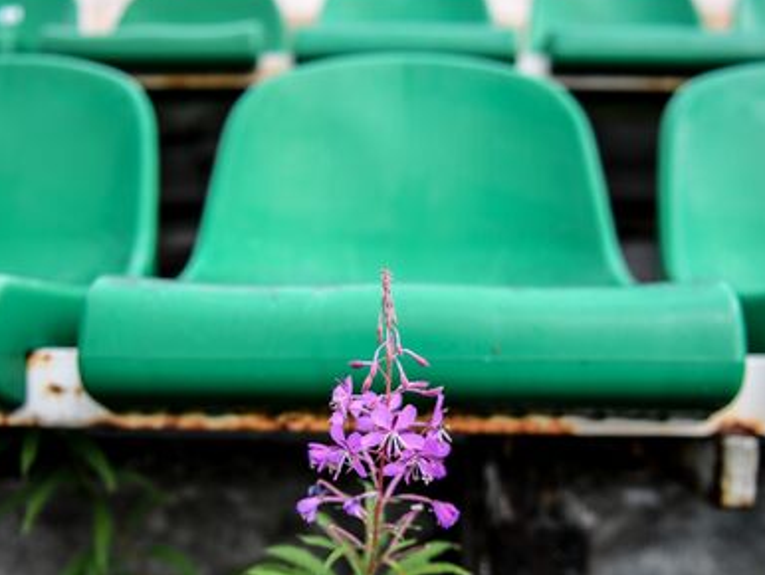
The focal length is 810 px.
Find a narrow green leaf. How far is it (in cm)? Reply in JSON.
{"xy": [417, 574], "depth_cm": 43.8}
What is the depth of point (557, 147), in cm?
83.7
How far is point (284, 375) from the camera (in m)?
0.469
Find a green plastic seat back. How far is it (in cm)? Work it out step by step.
Pixel: (407, 179)
Endpoints: (213, 179), (601, 183)
Size in the image = √((601 − 213)² + (183 − 179)²) = 388 px
Physical size ≈ 39.6 cm
Depth = focal length × physical size ÷ size in the image = 810 × 39.6 ÷ 388 = 82.7 cm
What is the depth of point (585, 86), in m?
1.068
